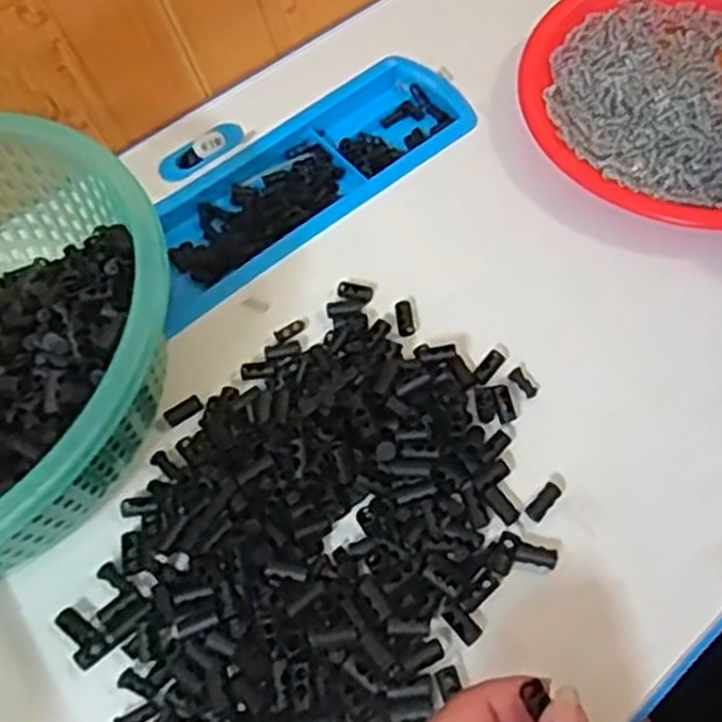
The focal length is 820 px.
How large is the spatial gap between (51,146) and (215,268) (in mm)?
110

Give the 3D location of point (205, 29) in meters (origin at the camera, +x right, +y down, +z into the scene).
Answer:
(-0.095, -0.211, 0.519)

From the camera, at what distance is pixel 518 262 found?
1.453 ft

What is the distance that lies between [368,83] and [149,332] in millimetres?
255

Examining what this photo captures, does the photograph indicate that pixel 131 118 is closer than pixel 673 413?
No

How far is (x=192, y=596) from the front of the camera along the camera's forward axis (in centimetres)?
38.9

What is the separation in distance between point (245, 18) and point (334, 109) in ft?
0.263

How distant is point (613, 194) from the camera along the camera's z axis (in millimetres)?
428

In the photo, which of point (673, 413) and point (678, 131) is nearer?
point (673, 413)

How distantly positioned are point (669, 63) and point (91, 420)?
38.2 cm

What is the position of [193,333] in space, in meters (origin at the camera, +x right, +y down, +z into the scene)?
(-0.085, -0.018, 0.459)

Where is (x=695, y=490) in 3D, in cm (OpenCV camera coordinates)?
(15.8, 6.0, 37.1)

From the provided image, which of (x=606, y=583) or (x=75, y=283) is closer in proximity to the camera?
(x=606, y=583)

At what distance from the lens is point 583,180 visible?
438 mm

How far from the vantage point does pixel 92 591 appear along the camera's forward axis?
0.405 metres

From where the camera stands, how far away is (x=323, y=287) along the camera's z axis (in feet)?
1.502

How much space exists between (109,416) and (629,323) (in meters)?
0.247

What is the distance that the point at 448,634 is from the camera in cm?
36.1

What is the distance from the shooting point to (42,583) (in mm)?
414

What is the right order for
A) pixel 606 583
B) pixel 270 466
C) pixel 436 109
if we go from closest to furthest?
1. pixel 606 583
2. pixel 270 466
3. pixel 436 109

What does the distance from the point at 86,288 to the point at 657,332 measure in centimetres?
27.8

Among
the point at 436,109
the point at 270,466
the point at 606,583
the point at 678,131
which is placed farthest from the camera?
the point at 436,109

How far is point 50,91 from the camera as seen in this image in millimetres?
496
